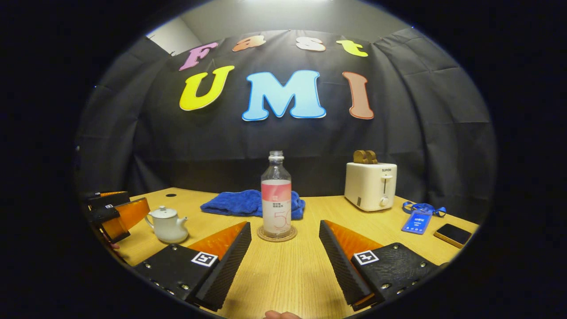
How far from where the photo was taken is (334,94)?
0.523 m

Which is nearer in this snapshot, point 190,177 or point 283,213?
point 283,213

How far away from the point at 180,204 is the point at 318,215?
511mm

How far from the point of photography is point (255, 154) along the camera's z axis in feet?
1.814

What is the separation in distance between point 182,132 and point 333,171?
730 millimetres

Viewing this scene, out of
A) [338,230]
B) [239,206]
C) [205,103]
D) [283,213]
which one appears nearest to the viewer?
[338,230]

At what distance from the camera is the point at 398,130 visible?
1.702 ft

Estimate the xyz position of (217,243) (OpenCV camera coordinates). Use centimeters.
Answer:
(-5.6, 7.5, 9.0)

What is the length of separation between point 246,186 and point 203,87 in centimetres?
59.4

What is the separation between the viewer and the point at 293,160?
0.556m

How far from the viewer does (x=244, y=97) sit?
530mm

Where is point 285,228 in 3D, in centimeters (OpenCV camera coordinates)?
(0.2, 16.1, 27.6)

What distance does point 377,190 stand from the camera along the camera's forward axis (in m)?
0.345

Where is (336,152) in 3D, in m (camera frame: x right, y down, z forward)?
(0.209, -0.050, 0.548)

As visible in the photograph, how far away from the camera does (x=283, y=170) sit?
276mm

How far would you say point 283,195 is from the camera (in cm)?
26.7

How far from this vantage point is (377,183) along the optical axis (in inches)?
13.58

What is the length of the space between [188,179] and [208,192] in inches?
5.20

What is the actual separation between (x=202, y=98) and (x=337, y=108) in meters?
0.613

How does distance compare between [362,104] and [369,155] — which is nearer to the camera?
[369,155]

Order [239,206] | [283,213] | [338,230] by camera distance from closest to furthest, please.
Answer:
[338,230] < [283,213] < [239,206]

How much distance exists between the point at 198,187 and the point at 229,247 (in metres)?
0.643

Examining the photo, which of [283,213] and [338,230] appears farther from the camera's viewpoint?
[283,213]
